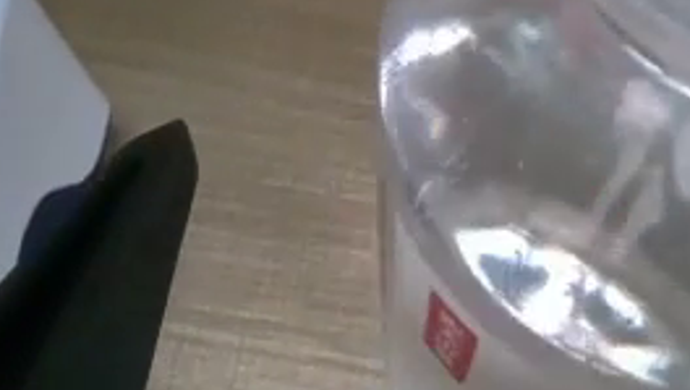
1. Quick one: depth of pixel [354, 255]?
0.227 metres
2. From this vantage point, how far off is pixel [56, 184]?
0.205 metres
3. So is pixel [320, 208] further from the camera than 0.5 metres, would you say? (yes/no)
no
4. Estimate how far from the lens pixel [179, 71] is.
0.254 metres
